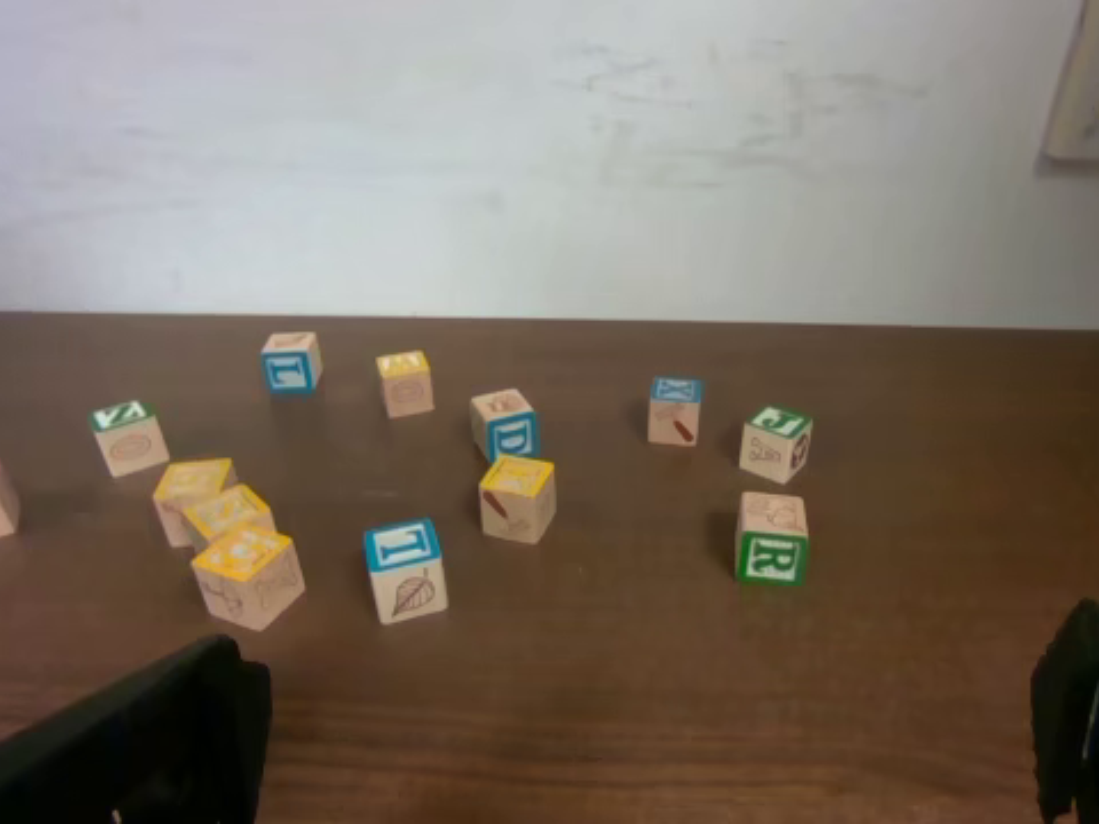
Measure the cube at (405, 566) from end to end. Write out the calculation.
Real span ≈ 4.0 cm
Endpoints: (397, 526), (416, 615)
Span in the image = sqrt((416 - 397)^2 + (615 - 526)^2) = 91 px
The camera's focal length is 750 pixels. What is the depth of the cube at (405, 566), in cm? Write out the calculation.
Distance = focal length * real span / span in the image = 750 * 4.0 / 91 = 33.0 cm
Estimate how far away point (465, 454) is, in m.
0.448
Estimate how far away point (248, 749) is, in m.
0.090
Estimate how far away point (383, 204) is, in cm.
58.2
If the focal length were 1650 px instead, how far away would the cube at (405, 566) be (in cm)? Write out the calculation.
Distance = focal length * real span / span in the image = 1650 * 4.0 / 91 = 72.5 cm
